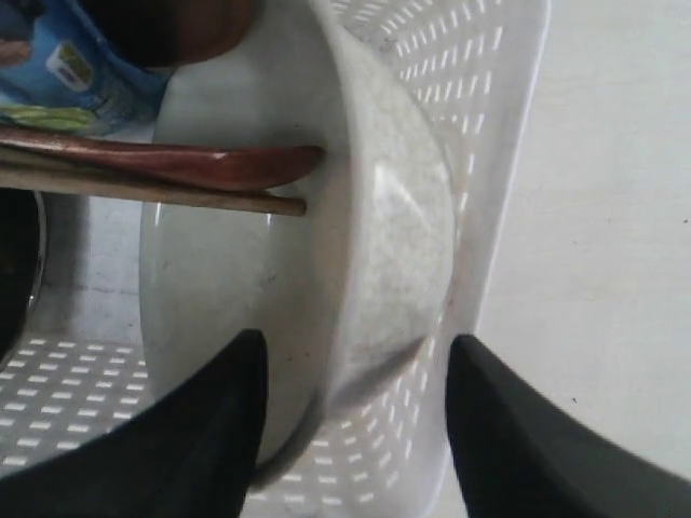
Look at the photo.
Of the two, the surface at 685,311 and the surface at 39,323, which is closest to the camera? Comparing the surface at 685,311 and the surface at 39,323, the smaller distance from the camera belongs to the surface at 39,323.
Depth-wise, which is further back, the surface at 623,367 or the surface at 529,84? In this photo, of the surface at 623,367 and the surface at 529,84, the more distant one is the surface at 623,367.
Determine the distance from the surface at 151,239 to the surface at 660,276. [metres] The surface at 660,276 lies at a distance from the surface at 151,239 of about 0.207 m.
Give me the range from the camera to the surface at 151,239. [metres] Looking through the camera, the surface at 151,239 is about 0.189 m away.
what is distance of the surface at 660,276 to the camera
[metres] From where the picture was taken, the surface at 660,276 is about 0.229 m away.
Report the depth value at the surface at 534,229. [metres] The surface at 534,229 has a depth from the camera of 0.216 m.
